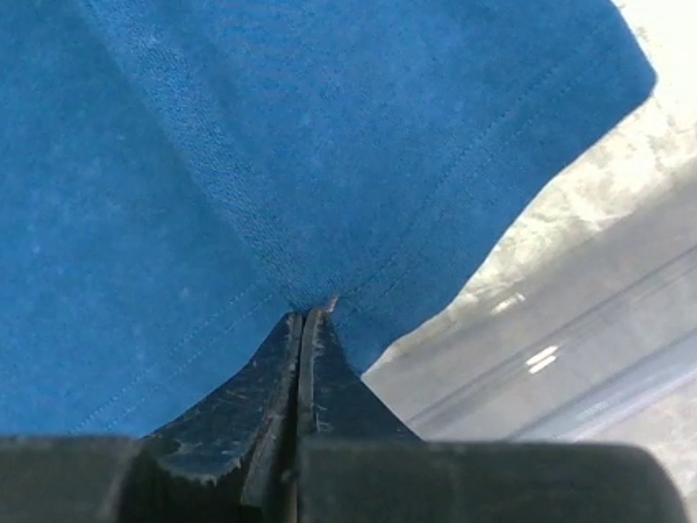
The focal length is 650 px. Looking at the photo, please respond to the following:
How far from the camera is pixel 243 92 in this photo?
170mm

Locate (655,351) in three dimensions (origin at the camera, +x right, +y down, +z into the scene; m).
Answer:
(0.113, 0.033, 0.242)

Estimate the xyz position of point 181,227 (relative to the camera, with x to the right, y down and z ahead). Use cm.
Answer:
(-4.9, -1.0, 18.8)

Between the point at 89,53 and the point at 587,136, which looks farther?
the point at 587,136

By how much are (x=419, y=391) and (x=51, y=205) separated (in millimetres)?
135

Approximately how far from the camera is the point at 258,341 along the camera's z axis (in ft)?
0.679

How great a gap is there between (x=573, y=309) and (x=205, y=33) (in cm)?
15.1

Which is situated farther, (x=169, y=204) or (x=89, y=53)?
(x=169, y=204)

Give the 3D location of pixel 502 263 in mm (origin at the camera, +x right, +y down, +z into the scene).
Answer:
(51, 0, 214)

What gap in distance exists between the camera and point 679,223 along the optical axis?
0.220m

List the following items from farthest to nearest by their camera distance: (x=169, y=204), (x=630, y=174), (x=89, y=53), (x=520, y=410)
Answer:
1. (x=520, y=410)
2. (x=630, y=174)
3. (x=169, y=204)
4. (x=89, y=53)

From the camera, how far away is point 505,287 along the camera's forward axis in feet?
0.716

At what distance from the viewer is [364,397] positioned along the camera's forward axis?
95mm

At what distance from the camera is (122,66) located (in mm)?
165

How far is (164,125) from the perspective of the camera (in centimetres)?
17.4

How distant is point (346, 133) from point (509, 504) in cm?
15.5

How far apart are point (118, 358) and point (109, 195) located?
5.4 centimetres

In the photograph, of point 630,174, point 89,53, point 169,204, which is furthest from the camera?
point 630,174

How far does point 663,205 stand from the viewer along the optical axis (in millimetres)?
216

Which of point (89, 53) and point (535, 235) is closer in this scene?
point (89, 53)

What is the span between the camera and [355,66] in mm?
173

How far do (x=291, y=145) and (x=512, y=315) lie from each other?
99mm

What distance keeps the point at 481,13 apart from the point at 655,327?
0.133m
